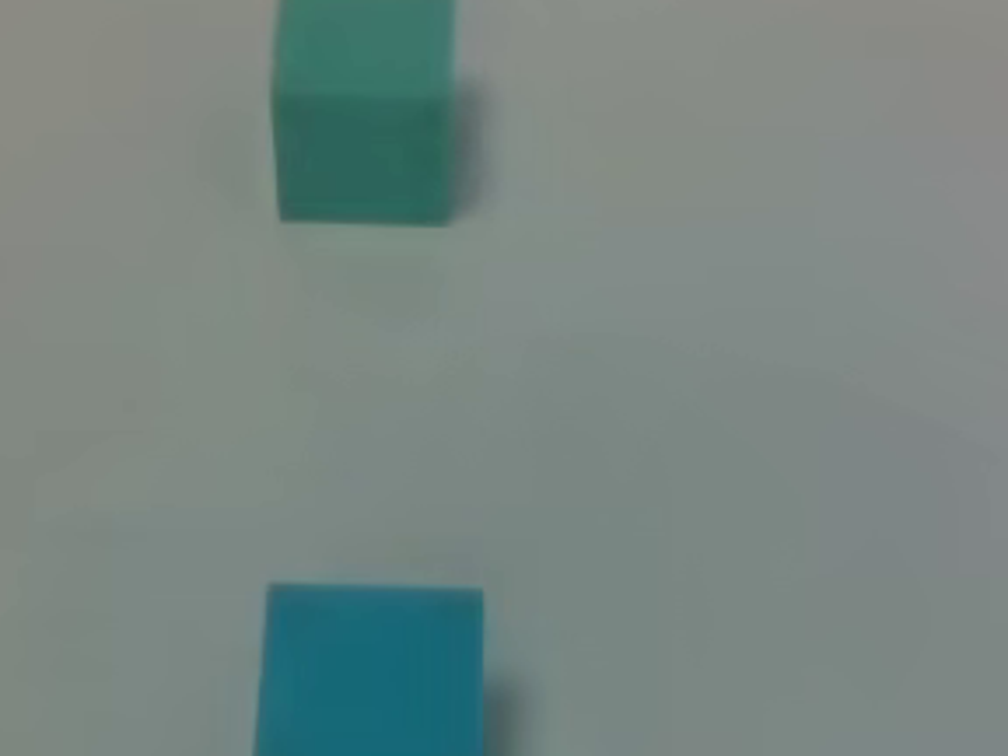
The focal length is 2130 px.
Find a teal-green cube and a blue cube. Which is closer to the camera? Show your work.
Teal-green cube: pixel (365, 36), depth ≈ 48.4 cm
Blue cube: pixel (365, 729), depth ≈ 37.5 cm
Compare the depths: 37.5 < 48.4
Closer to the camera: blue cube
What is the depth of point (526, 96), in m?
0.534
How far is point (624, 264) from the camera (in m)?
0.500
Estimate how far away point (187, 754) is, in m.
0.419
